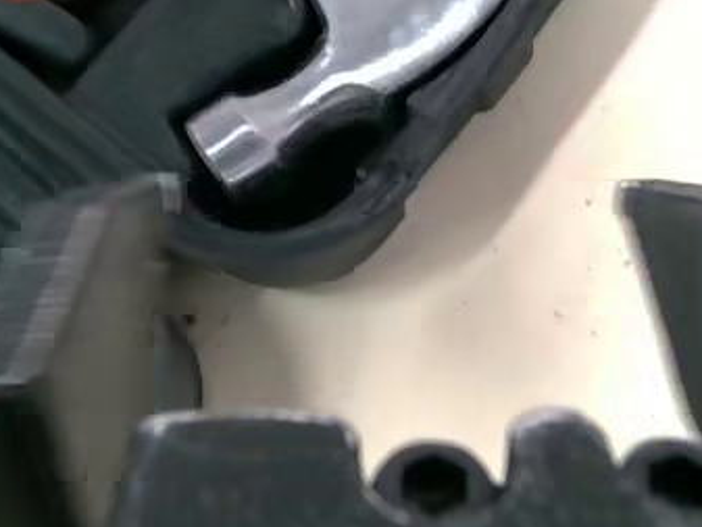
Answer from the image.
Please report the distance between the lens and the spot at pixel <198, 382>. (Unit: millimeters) 158 mm.
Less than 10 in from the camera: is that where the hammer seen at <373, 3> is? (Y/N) Y.
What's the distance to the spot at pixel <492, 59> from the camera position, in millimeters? 155 mm.
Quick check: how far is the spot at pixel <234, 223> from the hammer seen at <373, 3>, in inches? 2.0 in.
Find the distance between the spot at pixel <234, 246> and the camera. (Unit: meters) 0.153 m.
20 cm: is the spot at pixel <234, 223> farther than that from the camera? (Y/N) N.
